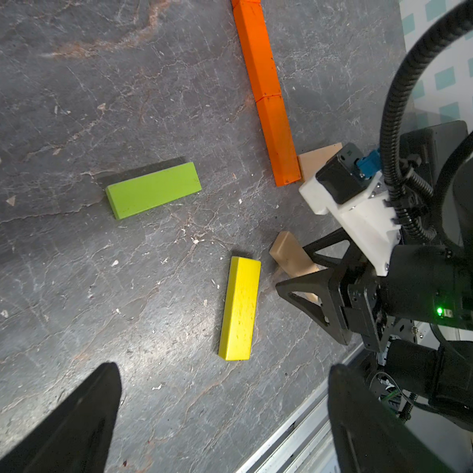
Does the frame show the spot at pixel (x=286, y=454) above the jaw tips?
No

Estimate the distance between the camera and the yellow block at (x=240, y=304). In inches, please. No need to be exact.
10 in

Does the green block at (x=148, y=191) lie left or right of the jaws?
Left

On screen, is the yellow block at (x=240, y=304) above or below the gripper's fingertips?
Above

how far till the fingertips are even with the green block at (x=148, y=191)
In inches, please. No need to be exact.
5 in

